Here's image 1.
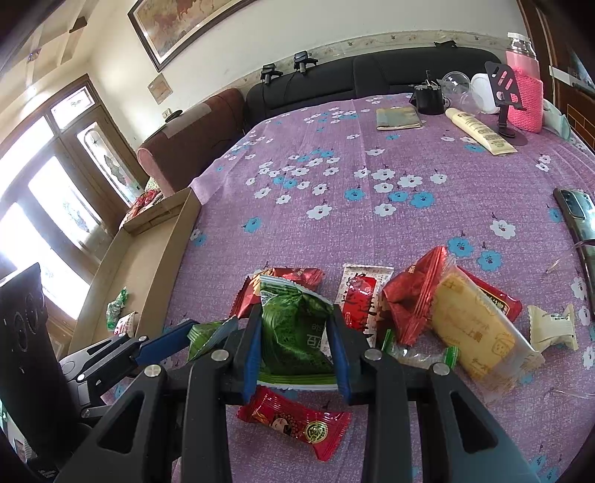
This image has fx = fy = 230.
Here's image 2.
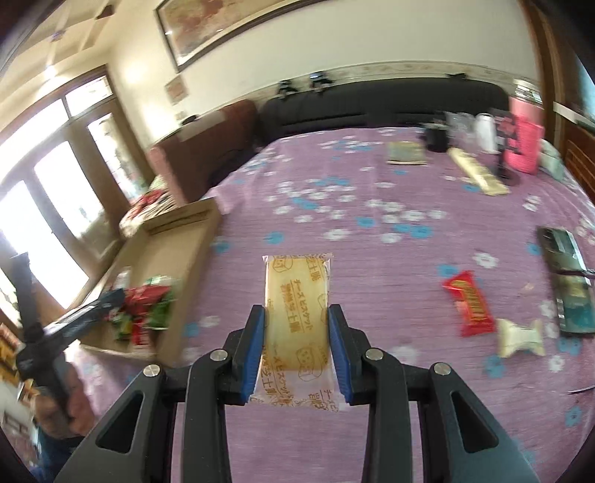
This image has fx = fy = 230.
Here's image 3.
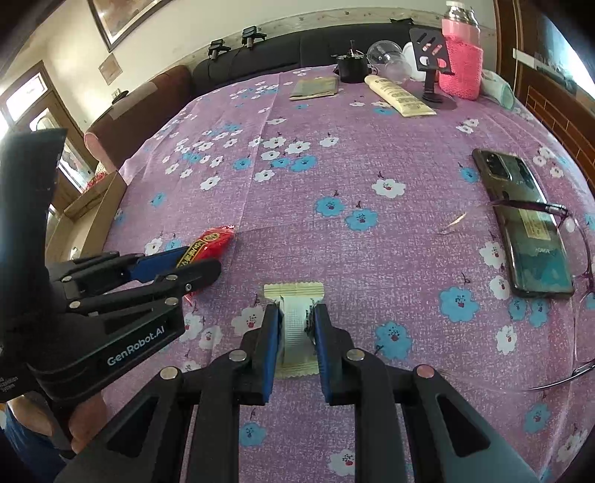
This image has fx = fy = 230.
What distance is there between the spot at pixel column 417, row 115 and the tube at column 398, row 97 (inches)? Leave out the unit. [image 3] 1.7
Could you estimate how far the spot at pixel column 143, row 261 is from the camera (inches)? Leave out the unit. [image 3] 5.3
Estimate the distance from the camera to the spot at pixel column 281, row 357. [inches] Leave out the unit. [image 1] 4.0
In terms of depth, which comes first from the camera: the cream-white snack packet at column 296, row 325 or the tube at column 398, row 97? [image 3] cream-white snack packet
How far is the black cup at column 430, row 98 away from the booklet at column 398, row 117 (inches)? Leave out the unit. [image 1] 3.2
